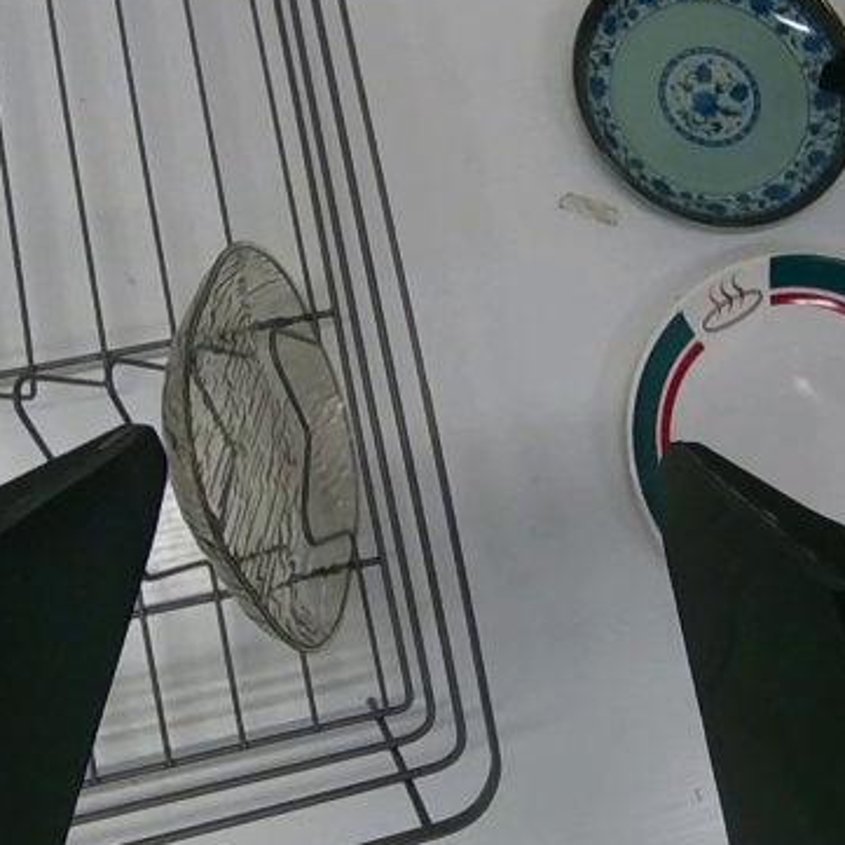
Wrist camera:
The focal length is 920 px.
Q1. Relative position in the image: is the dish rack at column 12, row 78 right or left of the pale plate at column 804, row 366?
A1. Left.

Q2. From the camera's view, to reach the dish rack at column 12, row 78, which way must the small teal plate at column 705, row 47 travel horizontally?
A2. Left.

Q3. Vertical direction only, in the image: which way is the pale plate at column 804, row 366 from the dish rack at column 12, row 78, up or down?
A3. Down.

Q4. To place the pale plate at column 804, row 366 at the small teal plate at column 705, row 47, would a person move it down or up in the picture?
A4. Up.

